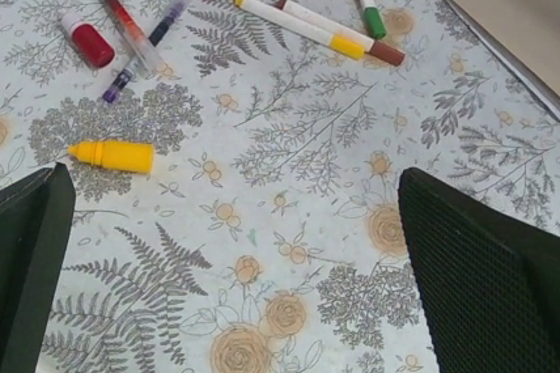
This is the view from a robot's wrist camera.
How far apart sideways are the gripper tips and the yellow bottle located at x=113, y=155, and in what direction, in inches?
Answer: About 3.5 inches to the left.
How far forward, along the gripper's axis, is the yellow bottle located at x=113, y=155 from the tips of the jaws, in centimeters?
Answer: That'd be 14.8 centimeters.
